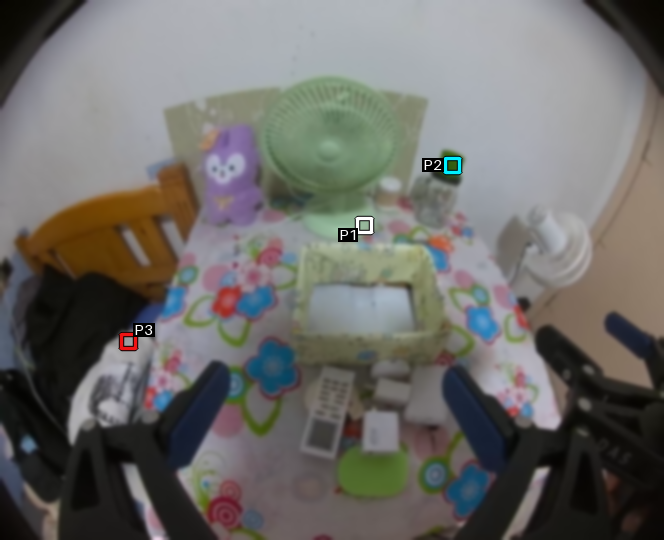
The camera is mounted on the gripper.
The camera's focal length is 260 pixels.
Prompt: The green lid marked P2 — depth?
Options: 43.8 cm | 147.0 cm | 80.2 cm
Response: 43.8 cm

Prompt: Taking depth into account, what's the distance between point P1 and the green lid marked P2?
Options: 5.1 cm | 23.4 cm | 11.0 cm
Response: 23.4 cm

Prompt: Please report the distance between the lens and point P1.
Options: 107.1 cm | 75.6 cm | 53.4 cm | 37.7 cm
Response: 53.4 cm

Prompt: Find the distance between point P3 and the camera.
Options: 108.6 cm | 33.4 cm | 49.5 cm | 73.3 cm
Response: 49.5 cm

